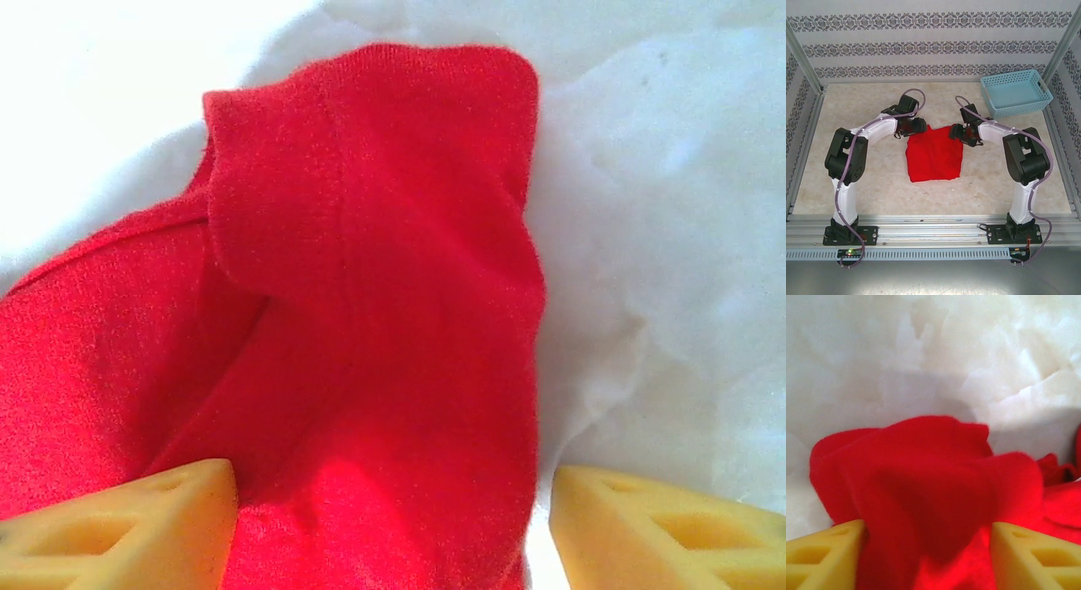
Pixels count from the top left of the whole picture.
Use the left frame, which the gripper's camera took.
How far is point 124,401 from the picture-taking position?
0.105 m

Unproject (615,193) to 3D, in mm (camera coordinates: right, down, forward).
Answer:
(38, -18, 82)

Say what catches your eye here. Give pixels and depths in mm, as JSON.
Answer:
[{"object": "t-shirt", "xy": [369, 245], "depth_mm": 81}]

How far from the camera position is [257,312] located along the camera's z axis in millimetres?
98

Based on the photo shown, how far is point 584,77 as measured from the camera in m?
0.081

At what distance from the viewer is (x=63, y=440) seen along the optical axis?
11.1cm

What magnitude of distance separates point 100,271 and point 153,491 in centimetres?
5.7

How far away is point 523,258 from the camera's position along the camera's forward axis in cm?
8.1

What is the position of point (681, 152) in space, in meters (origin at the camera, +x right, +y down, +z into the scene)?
(0.047, -0.024, 0.078)

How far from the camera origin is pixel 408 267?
8.1 cm

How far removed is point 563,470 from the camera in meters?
0.089

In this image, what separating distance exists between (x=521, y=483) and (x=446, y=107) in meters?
0.065

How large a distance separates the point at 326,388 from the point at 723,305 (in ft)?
0.229

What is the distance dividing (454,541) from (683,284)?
5.8cm

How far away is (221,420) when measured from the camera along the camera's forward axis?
0.094m
